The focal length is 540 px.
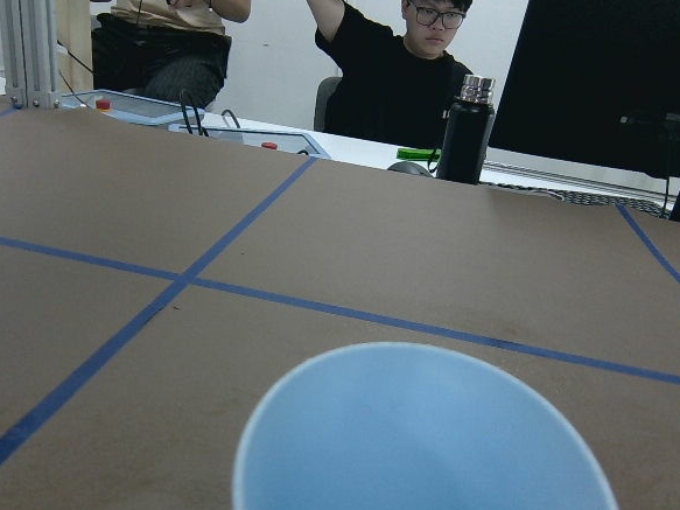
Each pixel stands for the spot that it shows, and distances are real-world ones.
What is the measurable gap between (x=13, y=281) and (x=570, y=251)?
47.3 cm

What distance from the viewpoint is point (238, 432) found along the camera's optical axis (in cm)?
24.7

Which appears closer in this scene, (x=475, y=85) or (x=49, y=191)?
(x=49, y=191)

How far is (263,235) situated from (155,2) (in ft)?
5.007

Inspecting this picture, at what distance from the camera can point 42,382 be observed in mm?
260

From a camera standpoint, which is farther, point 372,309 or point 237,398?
point 372,309

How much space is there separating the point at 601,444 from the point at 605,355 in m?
0.096

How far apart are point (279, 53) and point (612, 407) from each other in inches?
97.42

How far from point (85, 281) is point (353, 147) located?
99.6cm

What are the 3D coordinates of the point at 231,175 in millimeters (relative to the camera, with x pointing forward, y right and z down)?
(604, -121, -89)

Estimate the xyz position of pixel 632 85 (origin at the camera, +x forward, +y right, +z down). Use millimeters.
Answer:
(752, 409, -236)

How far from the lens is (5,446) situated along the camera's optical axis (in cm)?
22.1

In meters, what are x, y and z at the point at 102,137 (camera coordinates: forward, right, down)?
(0.670, -0.295, -0.146)

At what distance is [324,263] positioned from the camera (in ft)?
1.399

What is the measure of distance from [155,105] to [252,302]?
105.3 centimetres

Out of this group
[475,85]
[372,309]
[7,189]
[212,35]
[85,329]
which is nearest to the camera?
[85,329]

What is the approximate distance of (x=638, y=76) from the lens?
746 mm

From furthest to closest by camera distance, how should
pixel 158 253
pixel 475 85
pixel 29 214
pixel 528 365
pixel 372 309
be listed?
pixel 475 85 > pixel 29 214 > pixel 158 253 > pixel 372 309 > pixel 528 365

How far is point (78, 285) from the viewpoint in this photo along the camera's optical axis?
0.347 m

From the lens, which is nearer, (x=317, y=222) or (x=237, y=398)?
(x=237, y=398)

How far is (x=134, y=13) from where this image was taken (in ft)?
5.521

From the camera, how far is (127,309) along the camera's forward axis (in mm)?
329

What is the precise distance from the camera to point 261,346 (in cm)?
31.2
